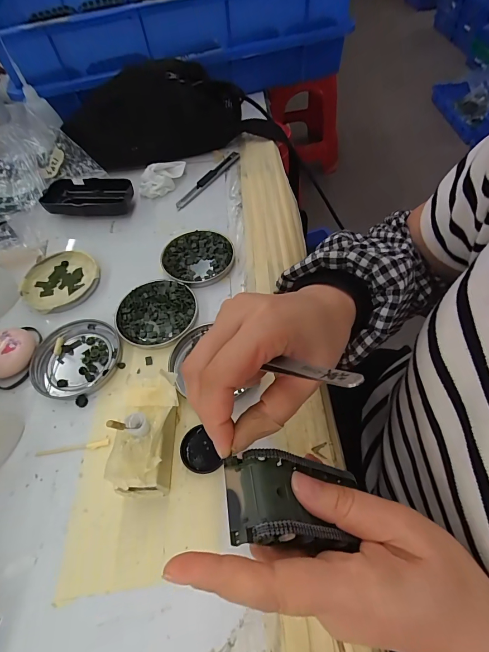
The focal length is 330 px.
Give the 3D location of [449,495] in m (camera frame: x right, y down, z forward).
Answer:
(0.125, 0.104, 0.200)

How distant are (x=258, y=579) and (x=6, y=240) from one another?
0.446 metres

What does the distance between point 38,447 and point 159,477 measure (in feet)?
0.388

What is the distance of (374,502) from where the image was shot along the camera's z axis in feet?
0.554

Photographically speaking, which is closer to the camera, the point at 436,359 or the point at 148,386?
the point at 436,359

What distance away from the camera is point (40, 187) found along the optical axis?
1.456 feet

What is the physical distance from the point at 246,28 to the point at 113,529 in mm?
662

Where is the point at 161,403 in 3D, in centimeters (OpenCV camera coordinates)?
(-6.2, 5.8, 25.0)

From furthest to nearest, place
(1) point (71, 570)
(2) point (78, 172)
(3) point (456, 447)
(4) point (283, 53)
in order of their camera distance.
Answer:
(4) point (283, 53) → (2) point (78, 172) → (1) point (71, 570) → (3) point (456, 447)

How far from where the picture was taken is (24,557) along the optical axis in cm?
23.2

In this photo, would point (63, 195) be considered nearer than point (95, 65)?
Yes

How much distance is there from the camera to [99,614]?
0.210m

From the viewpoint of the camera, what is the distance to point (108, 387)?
11.72 inches

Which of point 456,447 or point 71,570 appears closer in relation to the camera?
point 456,447

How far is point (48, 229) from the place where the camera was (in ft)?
1.384

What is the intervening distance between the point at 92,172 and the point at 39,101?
14.4cm

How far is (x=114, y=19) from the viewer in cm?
46.0

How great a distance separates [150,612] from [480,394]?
9.48 inches

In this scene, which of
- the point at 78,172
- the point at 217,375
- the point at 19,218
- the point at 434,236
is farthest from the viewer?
the point at 78,172

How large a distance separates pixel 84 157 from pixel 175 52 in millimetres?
220

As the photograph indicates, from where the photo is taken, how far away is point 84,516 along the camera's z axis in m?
0.243

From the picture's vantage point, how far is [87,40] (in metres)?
0.470

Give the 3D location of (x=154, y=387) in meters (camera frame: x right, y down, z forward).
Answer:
(-0.068, 0.047, 0.256)
